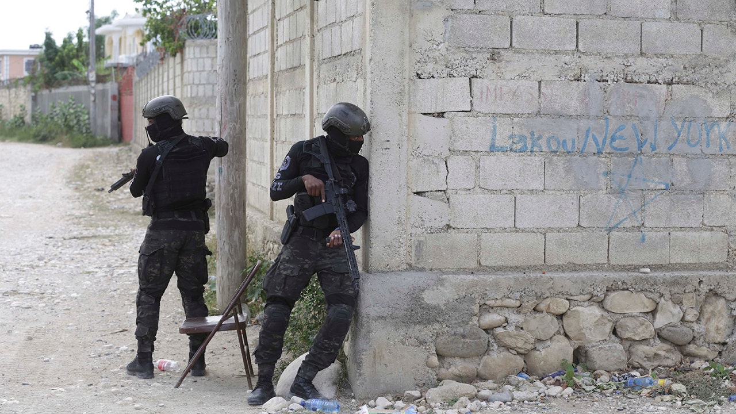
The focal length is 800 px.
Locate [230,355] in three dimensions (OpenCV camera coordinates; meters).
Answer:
(-1.02, 1.10, 5.95)

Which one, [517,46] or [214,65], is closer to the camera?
[517,46]

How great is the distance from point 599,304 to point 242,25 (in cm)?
375

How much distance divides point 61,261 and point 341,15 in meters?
5.88

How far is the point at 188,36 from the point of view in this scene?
43.9ft

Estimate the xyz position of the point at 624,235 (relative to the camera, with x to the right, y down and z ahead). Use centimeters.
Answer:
(160, 18, 499)

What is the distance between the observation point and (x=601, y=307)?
196 inches

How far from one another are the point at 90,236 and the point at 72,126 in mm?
22792

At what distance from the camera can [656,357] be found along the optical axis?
5.04 m

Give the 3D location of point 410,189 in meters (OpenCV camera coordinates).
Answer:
(0.25, -0.10, 4.73)

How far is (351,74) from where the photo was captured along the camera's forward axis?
5.01 meters

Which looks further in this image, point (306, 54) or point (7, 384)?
point (306, 54)

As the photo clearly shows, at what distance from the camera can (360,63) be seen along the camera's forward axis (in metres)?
4.80

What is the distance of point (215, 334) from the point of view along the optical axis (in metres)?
6.46

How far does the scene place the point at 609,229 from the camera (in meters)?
4.96

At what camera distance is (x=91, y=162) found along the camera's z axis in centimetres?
2144

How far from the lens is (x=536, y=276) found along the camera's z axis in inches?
191

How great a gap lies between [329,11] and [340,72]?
524 mm

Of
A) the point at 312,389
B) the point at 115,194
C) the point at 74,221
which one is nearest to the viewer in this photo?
the point at 312,389

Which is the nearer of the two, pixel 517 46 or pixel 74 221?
pixel 517 46

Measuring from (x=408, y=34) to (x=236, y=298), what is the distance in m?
1.90

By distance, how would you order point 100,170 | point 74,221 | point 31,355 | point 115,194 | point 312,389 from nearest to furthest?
1. point 312,389
2. point 31,355
3. point 74,221
4. point 115,194
5. point 100,170

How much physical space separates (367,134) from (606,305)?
1822 mm
